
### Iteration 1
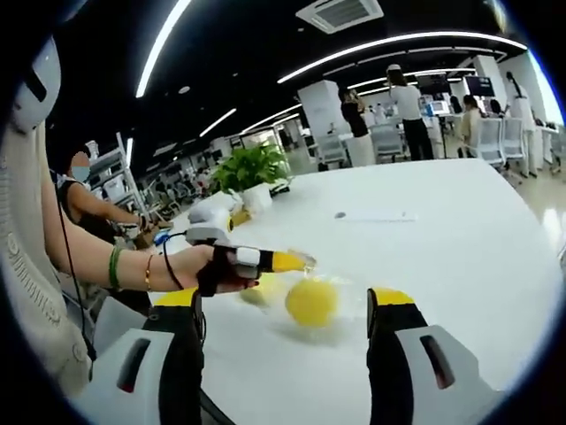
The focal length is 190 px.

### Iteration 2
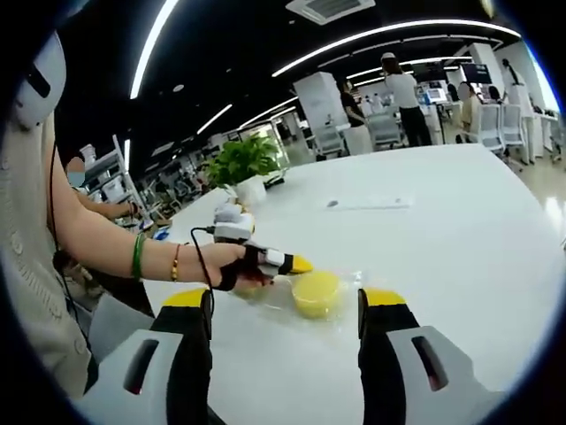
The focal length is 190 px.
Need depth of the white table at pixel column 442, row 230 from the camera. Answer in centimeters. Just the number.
27.8
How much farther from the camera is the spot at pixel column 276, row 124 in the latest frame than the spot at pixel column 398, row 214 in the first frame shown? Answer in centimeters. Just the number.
463.1
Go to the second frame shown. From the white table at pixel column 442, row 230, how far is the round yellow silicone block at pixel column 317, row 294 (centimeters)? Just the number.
28.9
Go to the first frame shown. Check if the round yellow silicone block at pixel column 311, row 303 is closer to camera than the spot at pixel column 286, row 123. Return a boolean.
true
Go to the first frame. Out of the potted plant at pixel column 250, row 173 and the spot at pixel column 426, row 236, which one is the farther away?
potted plant at pixel column 250, row 173
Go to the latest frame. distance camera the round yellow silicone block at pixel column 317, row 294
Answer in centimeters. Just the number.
25.6
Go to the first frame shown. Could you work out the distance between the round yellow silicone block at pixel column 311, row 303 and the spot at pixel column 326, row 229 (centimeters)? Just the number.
33.5
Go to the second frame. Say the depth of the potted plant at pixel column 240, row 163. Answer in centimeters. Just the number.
81.3
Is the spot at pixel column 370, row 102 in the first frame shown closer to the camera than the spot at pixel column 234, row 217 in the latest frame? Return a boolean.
false
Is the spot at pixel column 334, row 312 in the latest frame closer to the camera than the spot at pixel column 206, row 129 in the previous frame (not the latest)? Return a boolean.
true
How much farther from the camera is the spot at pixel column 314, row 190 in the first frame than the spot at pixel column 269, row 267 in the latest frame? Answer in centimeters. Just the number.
62.3
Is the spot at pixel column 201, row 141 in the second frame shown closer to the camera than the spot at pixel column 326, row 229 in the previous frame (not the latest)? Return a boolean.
false
